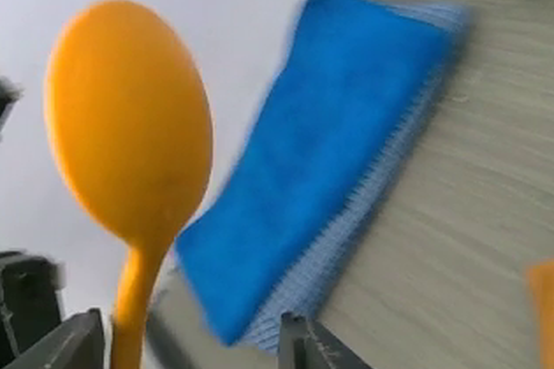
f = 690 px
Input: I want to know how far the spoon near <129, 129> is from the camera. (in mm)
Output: 124 mm
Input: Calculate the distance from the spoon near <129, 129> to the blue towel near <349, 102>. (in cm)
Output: 44.8 cm
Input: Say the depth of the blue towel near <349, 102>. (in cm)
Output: 54.3 cm
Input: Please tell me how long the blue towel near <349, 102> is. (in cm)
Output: 29.4 cm
